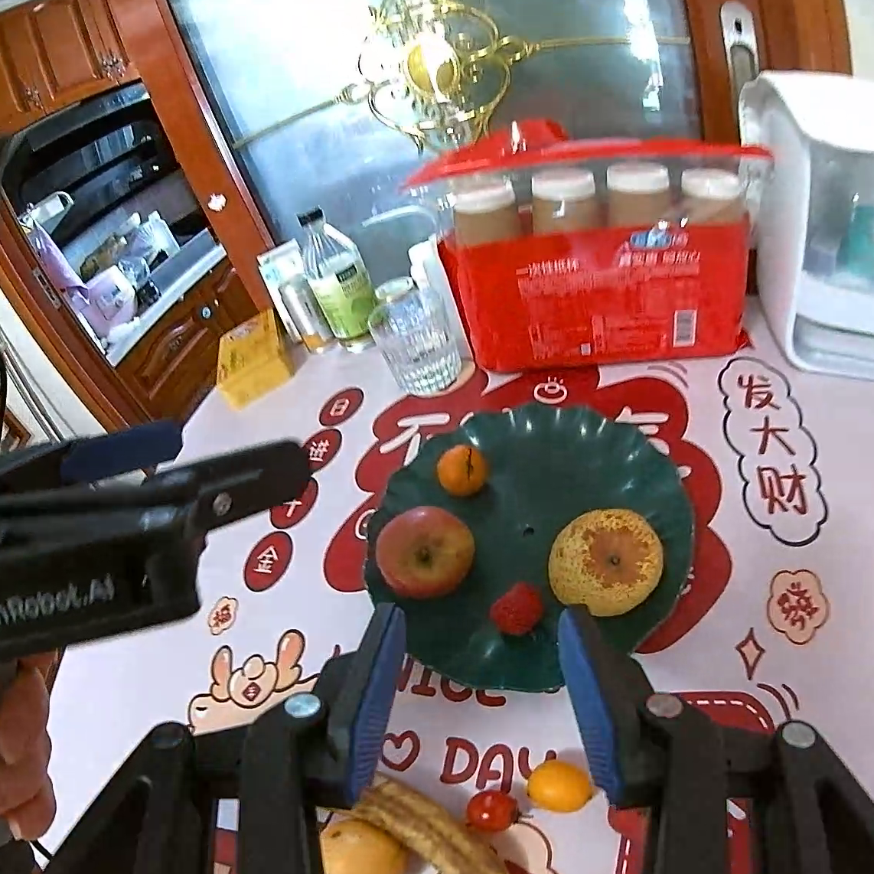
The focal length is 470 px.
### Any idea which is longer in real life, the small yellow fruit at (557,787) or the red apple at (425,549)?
the red apple

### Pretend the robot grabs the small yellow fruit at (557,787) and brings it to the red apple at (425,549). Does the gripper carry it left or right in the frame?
left

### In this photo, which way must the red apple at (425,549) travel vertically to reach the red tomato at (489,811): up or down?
down

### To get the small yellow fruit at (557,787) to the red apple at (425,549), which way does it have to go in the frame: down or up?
up

